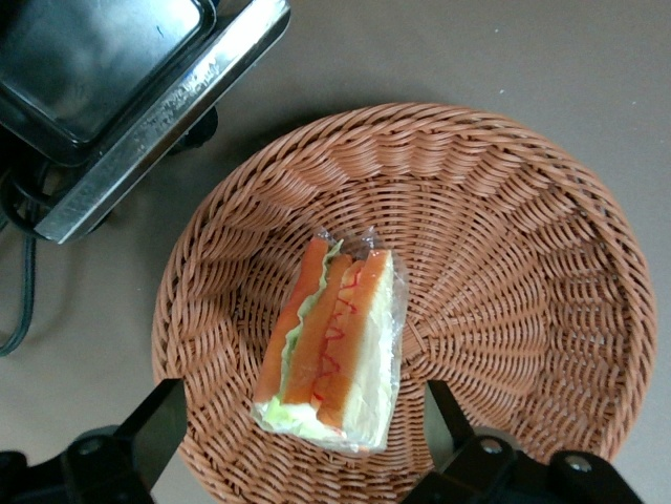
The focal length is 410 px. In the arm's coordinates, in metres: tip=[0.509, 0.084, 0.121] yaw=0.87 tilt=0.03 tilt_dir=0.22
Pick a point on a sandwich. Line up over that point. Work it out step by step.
Sandwich: at (325, 391)
Going straight down, the gripper lands at: (308, 387)
Gap right in the picture ≈ 0.006 m
Gap up in the picture ≈ -0.001 m
Picture right, in the arm's axes = (cos(yaw), sin(yaw)) = (cos(0.87), sin(0.87)) = (0.645, 0.764)
Picture up, in the arm's axes = (-sin(yaw), cos(yaw)) = (-0.764, 0.645)
Move = gap right * picture right + gap up * picture up = 0.006 * (0.645, 0.764) + (-0.001) * (-0.764, 0.645) = (0.005, 0.004) m
Target = tip + move = (0.509, 0.084) + (0.005, 0.004) = (0.514, 0.088) m
Distance to move = sqrt(0.005^2 + 0.004^2) = 0.006 m
Lined up already (within 0.02 m)? 0.006 < 0.02, so yes
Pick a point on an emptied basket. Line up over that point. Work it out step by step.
Emptied basket: at (532, 309)
Going straight down, the gripper lands at: (308, 387)
Gap right in the picture ≈ 0.146 m
Gap up in the picture ≈ -0.005 m (measured parallel to the ground, though from here the point appears above the landing spot)
Picture right, in the arm's axes = (cos(yaw), sin(yaw)) = (cos(0.87), sin(0.87)) = (0.645, 0.764)
Picture up, in the arm's axes = (-sin(yaw), cos(yaw)) = (-0.764, 0.645)
Move = gap right * picture right + gap up * picture up = 0.146 * (0.645, 0.764) + (-0.005) * (-0.764, 0.645) = (0.098, 0.108) m
Target = tip + move = (0.509, 0.084) + (0.098, 0.108) = (0.607, 0.192) m
Distance to move = sqrt(0.098^2 + 0.108^2) = 0.146 m
Lined up already (within 0.02 m)? 0.146 >= 0.02, so no
